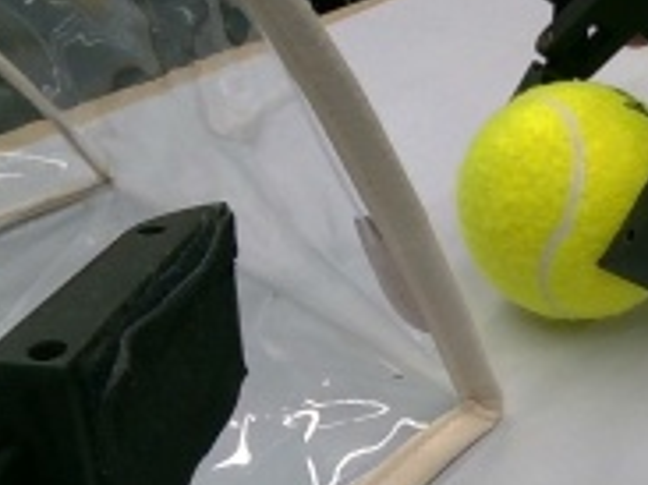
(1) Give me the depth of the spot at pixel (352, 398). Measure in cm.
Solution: 22.1 centimetres
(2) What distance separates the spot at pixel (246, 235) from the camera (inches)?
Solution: 12.5 inches
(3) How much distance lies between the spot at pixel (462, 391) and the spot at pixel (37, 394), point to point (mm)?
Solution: 139 millimetres
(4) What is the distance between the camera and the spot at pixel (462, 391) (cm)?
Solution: 19.7 centimetres
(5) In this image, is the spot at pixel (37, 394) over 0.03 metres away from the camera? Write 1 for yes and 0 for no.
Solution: 1
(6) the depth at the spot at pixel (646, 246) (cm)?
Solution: 17.7 centimetres
